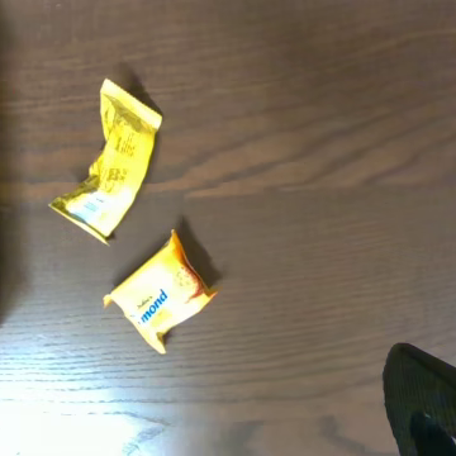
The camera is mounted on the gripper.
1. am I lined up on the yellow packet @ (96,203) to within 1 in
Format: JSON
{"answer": false}
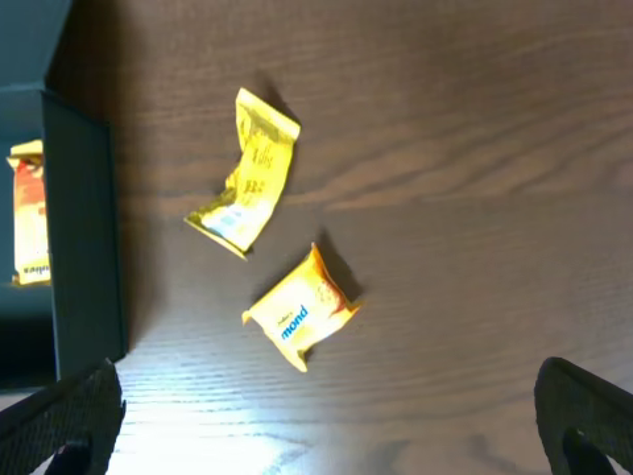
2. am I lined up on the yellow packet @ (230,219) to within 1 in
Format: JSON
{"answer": false}
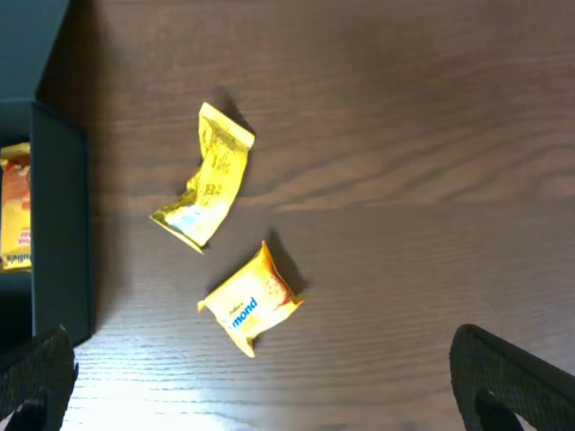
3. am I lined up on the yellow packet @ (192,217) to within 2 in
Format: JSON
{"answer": false}
